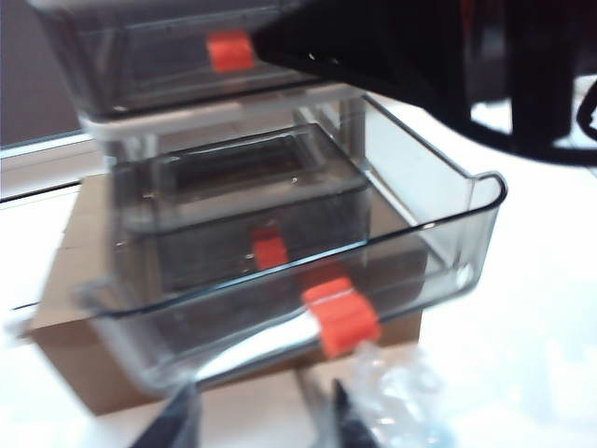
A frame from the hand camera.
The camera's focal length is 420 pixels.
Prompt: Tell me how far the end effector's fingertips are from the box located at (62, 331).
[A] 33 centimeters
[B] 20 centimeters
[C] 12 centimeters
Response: B

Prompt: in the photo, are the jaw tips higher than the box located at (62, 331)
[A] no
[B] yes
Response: A

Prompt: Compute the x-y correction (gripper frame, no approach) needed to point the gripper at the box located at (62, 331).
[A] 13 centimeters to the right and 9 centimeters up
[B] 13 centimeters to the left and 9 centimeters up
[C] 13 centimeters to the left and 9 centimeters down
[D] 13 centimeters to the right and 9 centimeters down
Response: C

